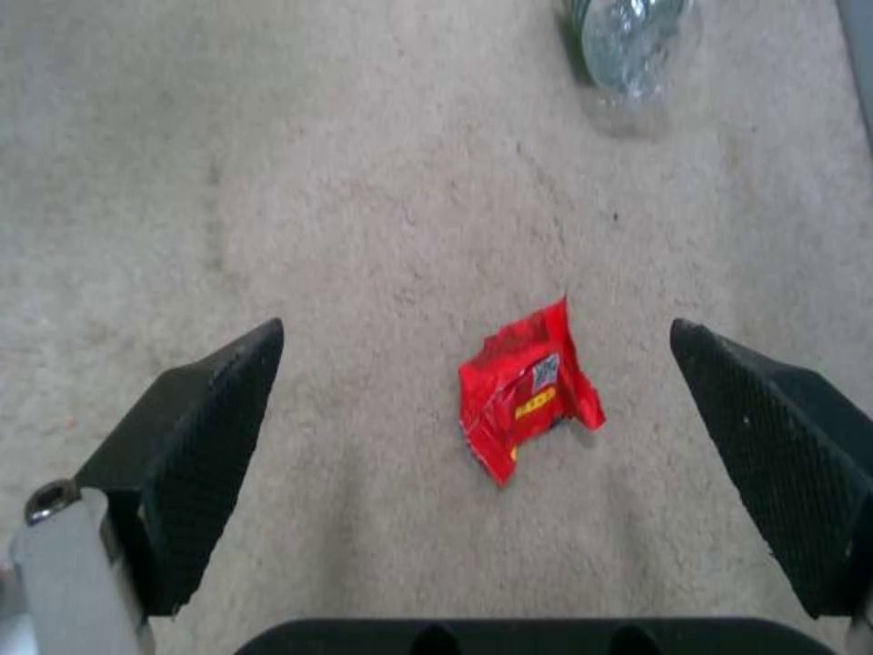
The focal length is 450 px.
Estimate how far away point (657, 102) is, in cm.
29.6
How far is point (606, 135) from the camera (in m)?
0.28
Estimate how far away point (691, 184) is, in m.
0.28
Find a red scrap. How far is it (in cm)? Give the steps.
Pixel: (528, 392)
Opposite edges: (462, 428), (580, 366)
Apparent span = √((580 - 462)² + (428 - 366)²) = 133 px
Physical span ≈ 5.7 cm
Distance from the camera = focal length × physical span / apparent span = 450 × 5.7 / 133 = 19.3 cm
